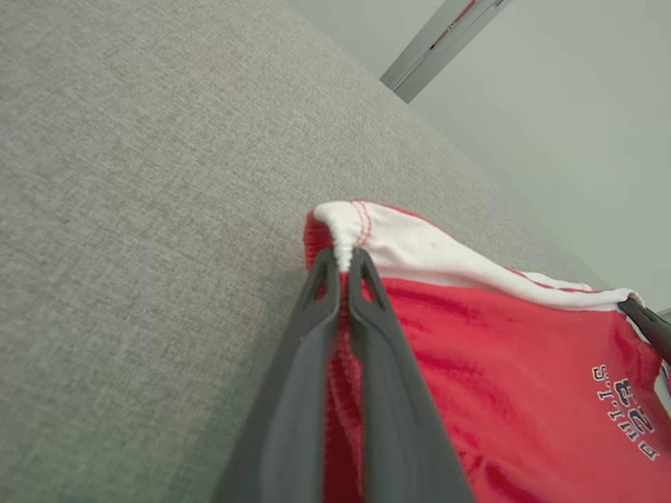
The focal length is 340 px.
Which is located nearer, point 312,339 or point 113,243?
point 312,339

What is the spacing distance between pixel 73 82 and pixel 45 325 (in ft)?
0.29

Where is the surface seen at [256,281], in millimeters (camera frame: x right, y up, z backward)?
(-29, -11, -125)

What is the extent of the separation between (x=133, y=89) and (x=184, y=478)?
0.14 meters

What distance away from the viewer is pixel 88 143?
111 millimetres

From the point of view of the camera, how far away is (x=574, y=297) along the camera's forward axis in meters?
0.25

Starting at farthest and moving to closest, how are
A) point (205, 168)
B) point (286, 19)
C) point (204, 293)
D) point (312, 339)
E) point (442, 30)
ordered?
1. point (442, 30)
2. point (286, 19)
3. point (205, 168)
4. point (204, 293)
5. point (312, 339)

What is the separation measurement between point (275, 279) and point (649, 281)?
1122 millimetres

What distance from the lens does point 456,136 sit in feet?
2.20

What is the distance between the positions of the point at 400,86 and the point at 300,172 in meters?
0.55

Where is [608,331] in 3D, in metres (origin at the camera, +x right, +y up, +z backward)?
(0.215, -0.063, -0.265)

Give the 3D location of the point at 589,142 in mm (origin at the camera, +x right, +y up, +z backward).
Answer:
(489, 210, -635)

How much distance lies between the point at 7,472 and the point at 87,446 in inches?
0.62

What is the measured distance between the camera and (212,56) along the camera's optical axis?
171 millimetres

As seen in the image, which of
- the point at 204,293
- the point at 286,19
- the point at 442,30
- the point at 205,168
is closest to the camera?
the point at 204,293

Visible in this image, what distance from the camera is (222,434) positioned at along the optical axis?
9.8 cm

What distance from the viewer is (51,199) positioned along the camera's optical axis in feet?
0.32

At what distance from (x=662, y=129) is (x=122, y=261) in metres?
0.86

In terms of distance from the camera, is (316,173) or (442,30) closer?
(316,173)

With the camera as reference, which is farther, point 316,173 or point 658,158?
point 658,158

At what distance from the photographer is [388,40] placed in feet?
1.86

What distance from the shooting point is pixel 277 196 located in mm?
150

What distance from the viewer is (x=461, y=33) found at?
0.54 meters
